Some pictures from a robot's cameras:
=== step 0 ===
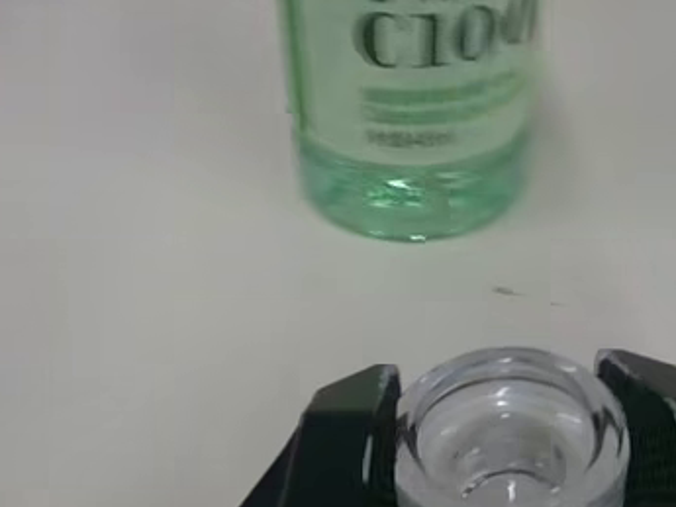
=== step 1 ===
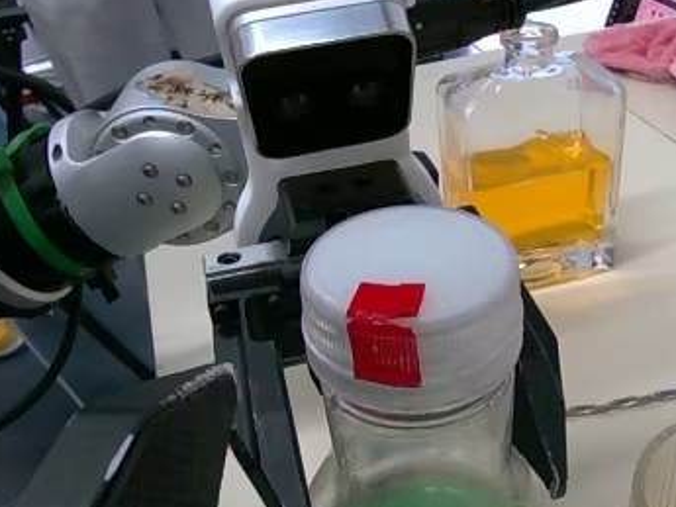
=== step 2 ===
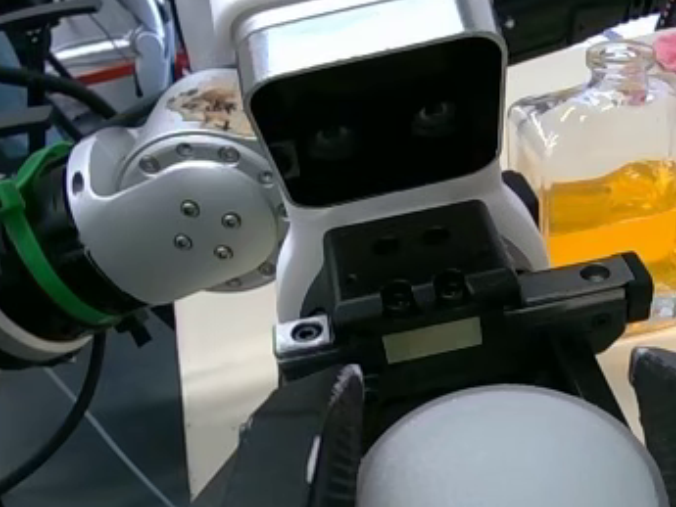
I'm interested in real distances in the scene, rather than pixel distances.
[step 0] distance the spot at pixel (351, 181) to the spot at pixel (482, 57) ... 2 inches
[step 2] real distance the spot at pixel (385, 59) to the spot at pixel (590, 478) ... 3 inches
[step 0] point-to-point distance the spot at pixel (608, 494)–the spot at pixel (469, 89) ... 4 inches
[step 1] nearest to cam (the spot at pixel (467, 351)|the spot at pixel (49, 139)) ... The spot at pixel (467, 351)
